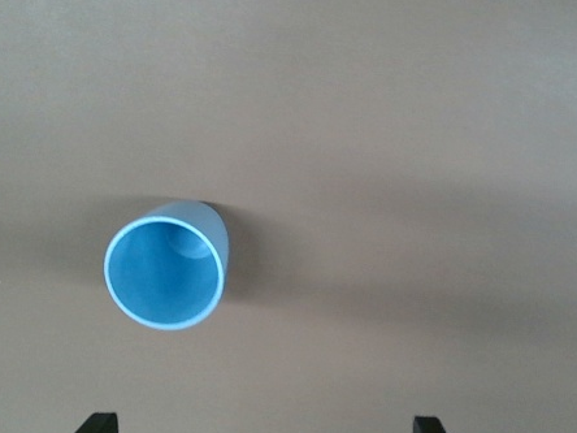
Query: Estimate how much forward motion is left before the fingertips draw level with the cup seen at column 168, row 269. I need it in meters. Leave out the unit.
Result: 0.249
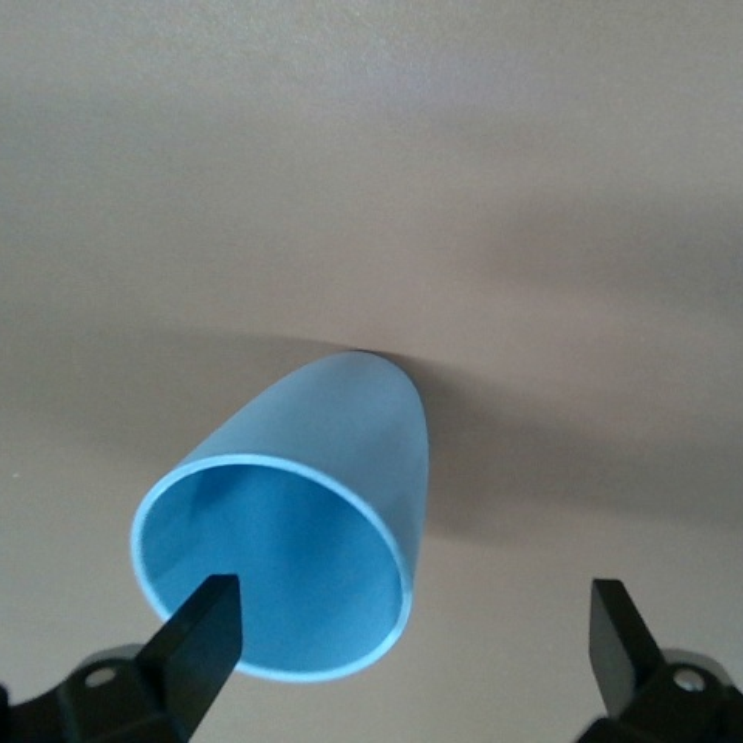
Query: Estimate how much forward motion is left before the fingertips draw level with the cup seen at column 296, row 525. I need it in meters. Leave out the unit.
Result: 0.064
